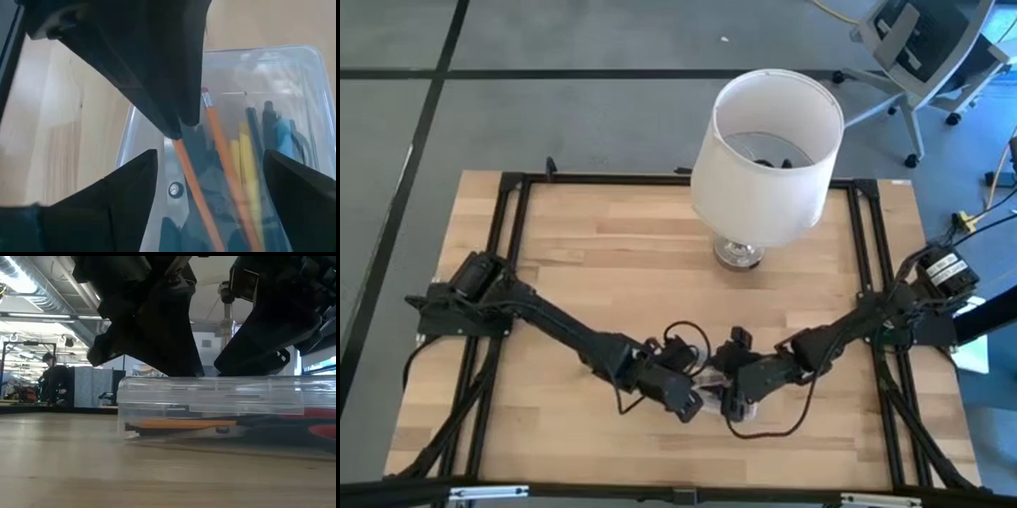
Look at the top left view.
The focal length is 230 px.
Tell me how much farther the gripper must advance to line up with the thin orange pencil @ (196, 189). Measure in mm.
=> 25 mm
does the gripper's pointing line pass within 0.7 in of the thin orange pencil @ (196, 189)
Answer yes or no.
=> no
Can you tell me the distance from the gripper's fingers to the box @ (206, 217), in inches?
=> 1.8 in
